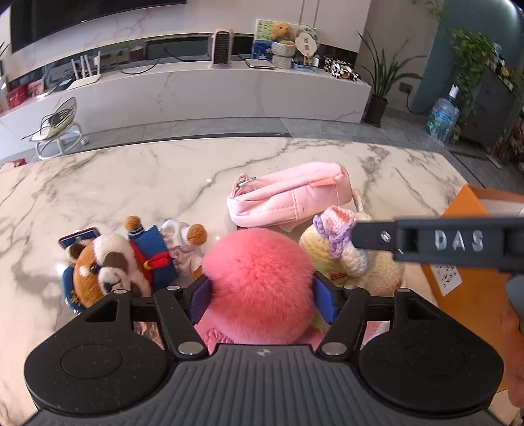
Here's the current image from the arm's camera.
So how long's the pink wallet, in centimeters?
11.7 centimeters.
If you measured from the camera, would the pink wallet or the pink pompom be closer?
The pink pompom.
